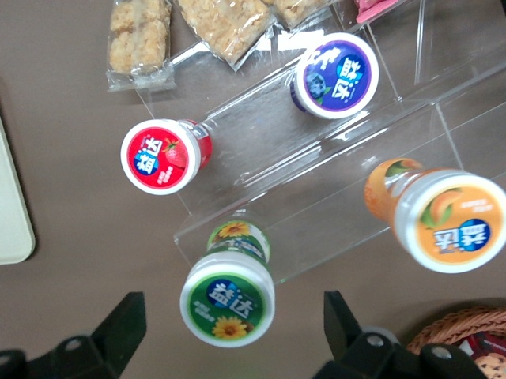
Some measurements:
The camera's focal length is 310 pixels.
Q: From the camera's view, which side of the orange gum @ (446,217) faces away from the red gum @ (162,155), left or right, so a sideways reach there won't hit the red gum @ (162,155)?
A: right
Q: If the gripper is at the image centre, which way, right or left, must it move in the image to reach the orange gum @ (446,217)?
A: right
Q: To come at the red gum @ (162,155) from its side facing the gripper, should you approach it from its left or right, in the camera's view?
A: right
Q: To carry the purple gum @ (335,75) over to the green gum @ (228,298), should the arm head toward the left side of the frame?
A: yes
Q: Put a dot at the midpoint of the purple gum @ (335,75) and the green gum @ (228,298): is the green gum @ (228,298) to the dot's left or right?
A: left
